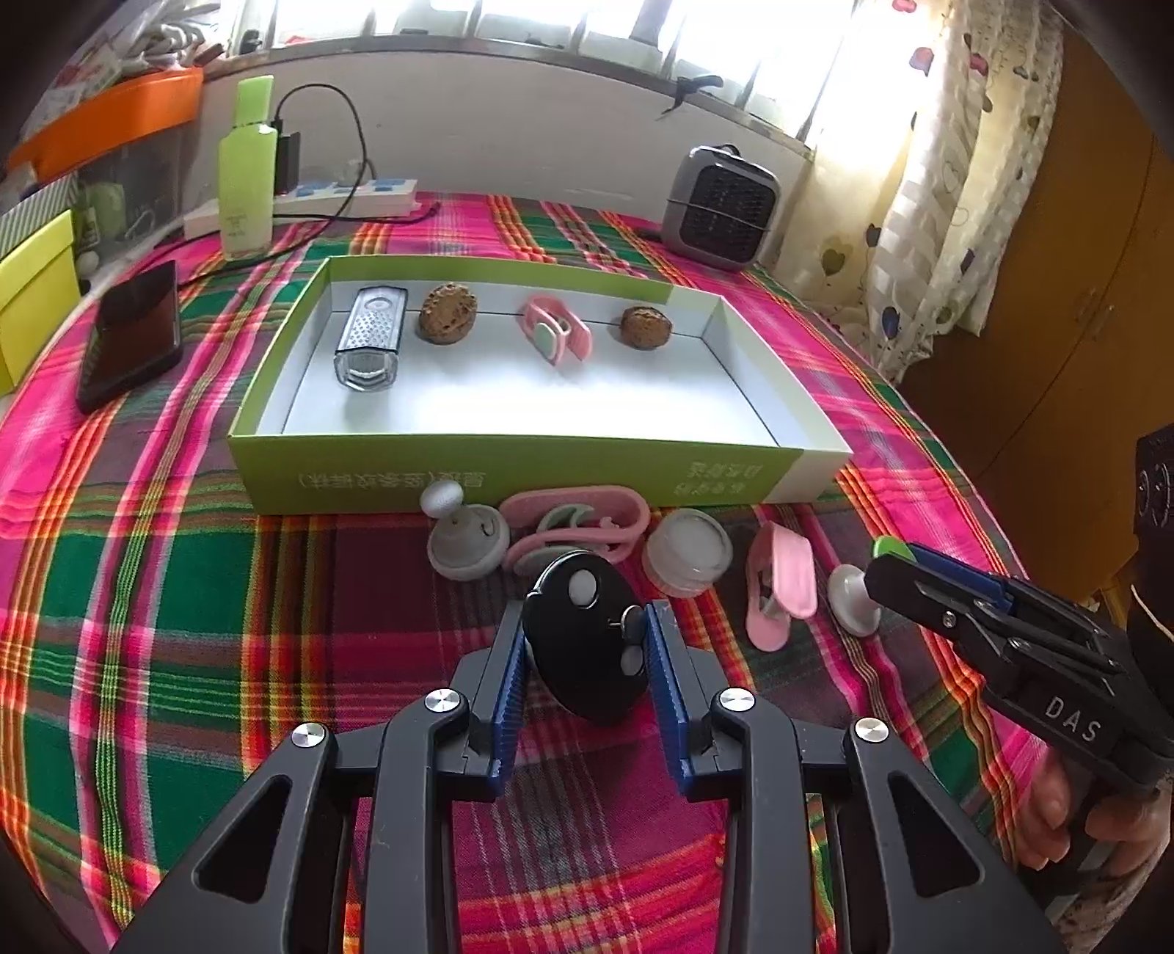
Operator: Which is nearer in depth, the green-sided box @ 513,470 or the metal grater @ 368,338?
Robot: The green-sided box.
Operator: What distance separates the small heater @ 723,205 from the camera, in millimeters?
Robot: 384 millimeters.
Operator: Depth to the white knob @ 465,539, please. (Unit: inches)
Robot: 5 inches.
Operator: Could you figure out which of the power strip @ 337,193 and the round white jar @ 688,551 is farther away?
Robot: The power strip.
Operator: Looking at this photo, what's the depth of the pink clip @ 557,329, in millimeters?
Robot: 212 millimeters.
